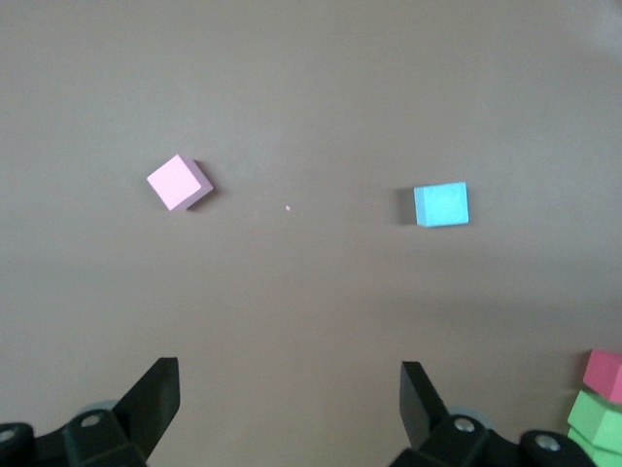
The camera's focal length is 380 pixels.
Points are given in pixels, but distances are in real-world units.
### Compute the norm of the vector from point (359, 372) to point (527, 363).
approximately 284 mm

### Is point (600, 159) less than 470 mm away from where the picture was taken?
nope

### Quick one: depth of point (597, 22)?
approximately 576 mm

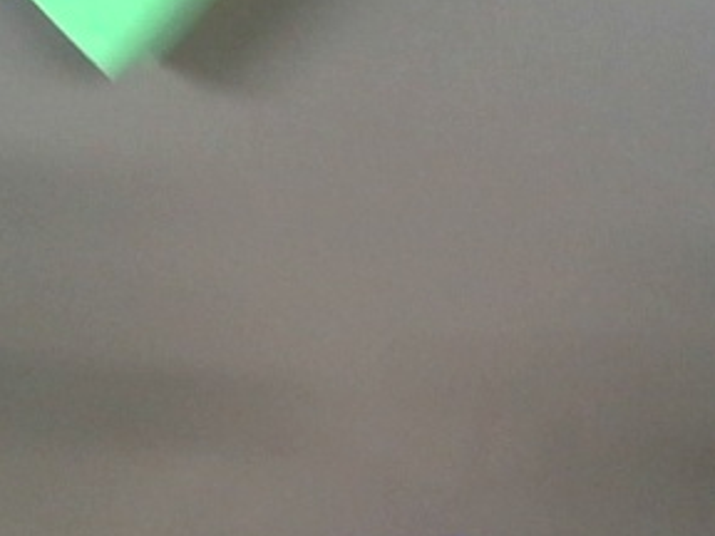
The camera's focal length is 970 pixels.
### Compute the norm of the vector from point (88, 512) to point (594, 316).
approximately 226 mm

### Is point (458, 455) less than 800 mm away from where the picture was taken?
yep

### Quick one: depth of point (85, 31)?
approximately 289 mm

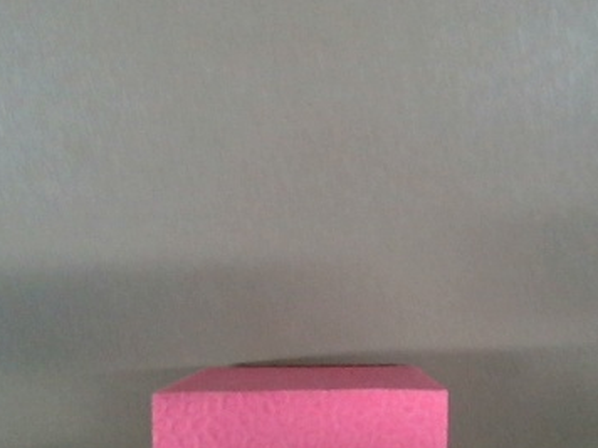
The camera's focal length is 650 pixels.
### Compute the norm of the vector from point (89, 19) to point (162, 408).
approximately 121 mm

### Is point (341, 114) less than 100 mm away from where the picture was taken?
nope

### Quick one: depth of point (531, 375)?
approximately 188 mm

